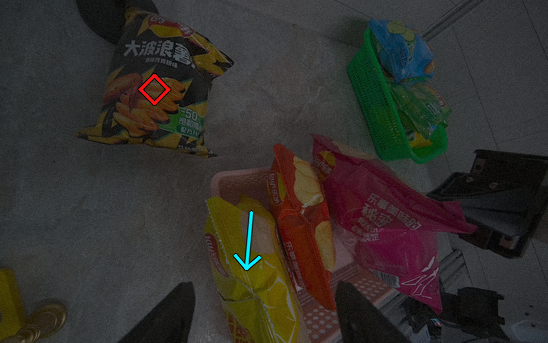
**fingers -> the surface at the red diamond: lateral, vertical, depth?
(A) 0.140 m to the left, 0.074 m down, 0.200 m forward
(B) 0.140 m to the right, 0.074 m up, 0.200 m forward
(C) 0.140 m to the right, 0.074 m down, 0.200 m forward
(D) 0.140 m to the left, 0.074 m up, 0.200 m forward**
D

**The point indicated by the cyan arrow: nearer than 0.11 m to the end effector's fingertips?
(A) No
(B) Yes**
B

